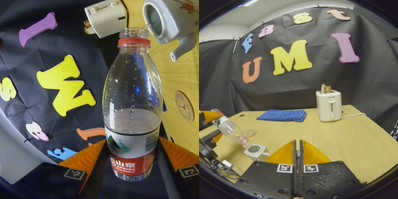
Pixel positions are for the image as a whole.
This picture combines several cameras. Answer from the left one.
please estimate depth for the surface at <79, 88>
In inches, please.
Roughly 26.0in.
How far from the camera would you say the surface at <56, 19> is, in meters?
Roughly 0.508m.
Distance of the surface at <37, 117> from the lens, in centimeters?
Roughly 85.1cm.
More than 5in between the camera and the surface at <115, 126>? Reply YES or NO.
NO.
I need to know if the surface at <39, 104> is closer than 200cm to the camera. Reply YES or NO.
YES.
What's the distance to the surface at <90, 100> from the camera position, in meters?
Roughly 0.674m.
